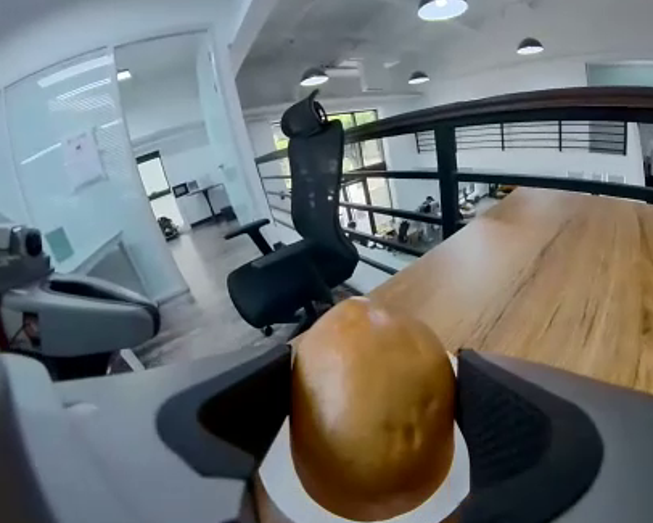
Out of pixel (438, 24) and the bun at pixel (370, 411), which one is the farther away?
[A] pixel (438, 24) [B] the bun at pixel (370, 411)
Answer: [A]
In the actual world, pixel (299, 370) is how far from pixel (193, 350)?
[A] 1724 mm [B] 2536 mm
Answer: [A]
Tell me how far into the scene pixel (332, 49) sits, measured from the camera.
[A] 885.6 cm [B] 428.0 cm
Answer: [B]
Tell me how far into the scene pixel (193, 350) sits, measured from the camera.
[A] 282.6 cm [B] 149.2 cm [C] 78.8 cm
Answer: [B]
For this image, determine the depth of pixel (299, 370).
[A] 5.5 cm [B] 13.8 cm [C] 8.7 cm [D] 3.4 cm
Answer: [C]
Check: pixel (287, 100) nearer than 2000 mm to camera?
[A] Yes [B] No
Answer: [B]
